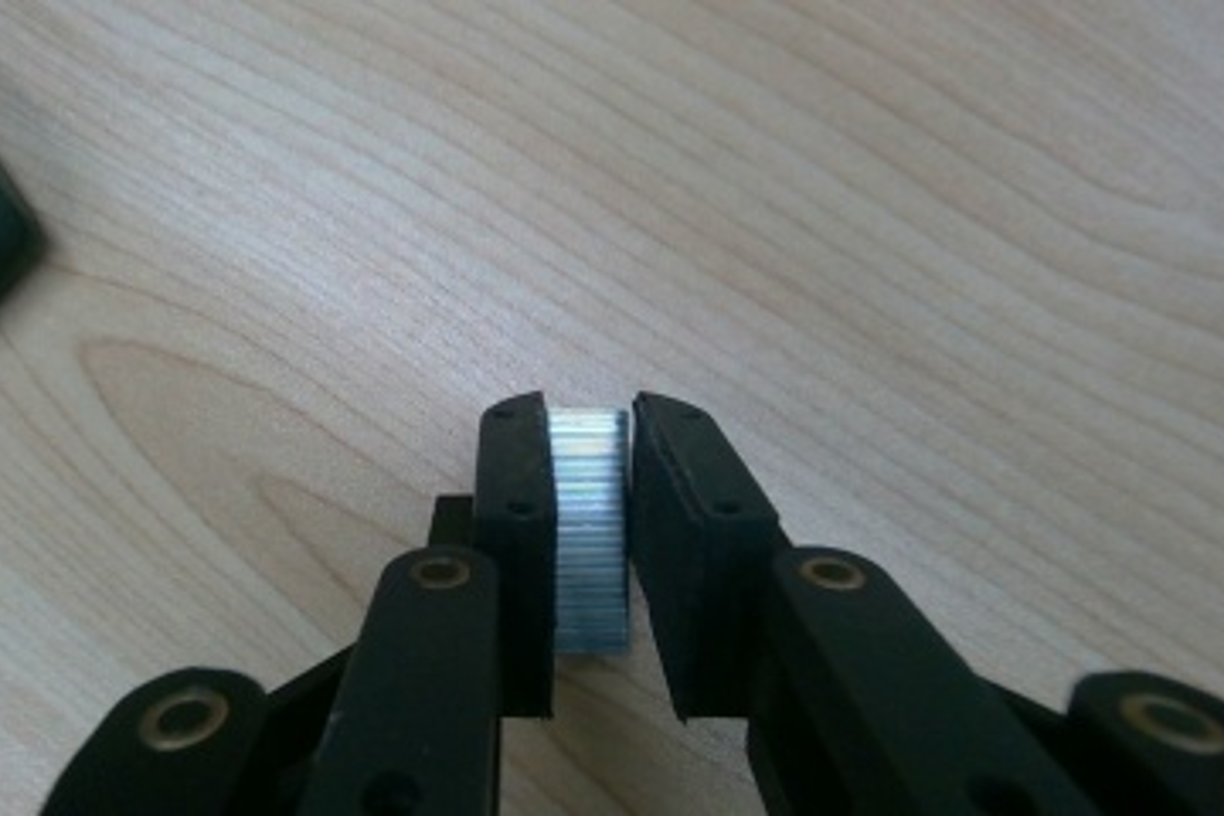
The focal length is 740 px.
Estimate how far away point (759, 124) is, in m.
0.13
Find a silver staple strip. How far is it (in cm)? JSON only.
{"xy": [583, 430], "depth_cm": 9.6}
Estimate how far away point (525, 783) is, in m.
0.11
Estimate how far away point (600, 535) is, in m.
0.09
